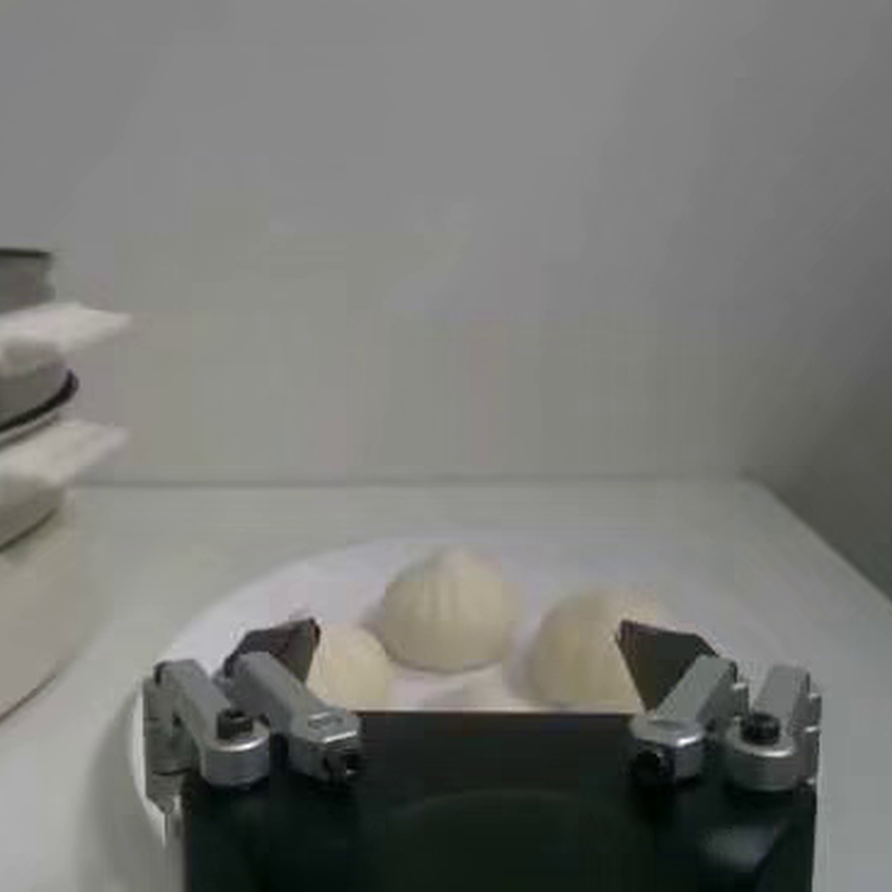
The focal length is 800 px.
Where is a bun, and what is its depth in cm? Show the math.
Position in the image: (447, 607)
Edge pixels: (418, 563), (479, 668)
Size in pixels = sqrt((479 - 418)^2 + (668 - 563)^2) = 121 px
True size: about 6.6 cm
Depth = focal length * true size / size in pixels = 800 * 6.6 / 121 = 43.6 cm
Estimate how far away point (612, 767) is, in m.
0.150
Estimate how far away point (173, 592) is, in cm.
52.4
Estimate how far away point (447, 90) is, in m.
0.608
